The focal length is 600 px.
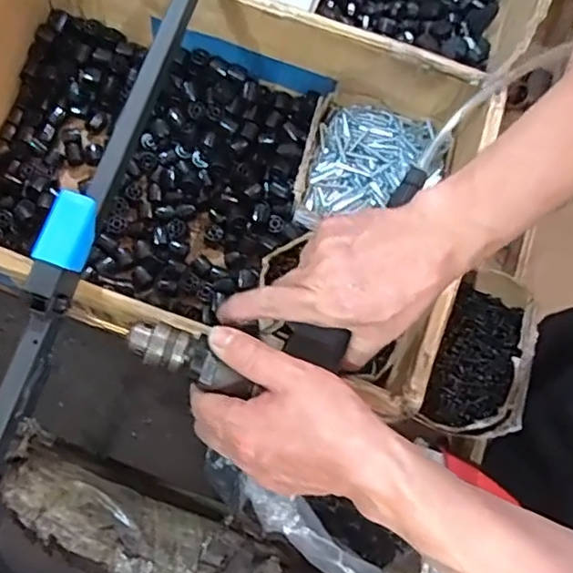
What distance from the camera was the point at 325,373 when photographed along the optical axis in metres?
0.41

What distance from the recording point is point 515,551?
1.217 ft

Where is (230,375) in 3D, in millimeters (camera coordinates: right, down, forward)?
(-41, 64, 432)

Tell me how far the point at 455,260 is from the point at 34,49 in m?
0.56

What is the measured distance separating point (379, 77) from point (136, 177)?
292 millimetres

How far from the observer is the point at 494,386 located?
657mm

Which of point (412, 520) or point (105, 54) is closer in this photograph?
point (412, 520)

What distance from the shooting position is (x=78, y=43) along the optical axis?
0.69m

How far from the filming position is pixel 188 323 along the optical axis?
479mm

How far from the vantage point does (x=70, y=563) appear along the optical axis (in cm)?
41.9

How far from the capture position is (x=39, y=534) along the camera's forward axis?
40.8 cm

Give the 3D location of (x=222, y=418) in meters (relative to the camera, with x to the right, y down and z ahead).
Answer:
(-0.045, 0.091, 0.415)

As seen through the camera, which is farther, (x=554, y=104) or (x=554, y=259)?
(x=554, y=259)

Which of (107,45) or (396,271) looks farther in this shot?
(107,45)

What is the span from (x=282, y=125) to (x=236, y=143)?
0.06 metres

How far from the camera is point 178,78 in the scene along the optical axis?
689 millimetres

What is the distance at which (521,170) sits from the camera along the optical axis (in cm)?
39.9

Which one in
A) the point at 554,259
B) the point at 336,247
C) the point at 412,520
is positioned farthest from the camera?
the point at 554,259

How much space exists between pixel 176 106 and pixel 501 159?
1.334 ft

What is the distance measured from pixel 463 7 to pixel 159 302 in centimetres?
54.9

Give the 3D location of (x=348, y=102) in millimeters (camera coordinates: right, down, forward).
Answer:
(70, -212, 683)

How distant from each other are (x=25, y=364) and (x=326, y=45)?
42.6 cm

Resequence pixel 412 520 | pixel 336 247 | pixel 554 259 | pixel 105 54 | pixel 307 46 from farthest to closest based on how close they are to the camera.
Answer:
pixel 554 259
pixel 105 54
pixel 307 46
pixel 336 247
pixel 412 520
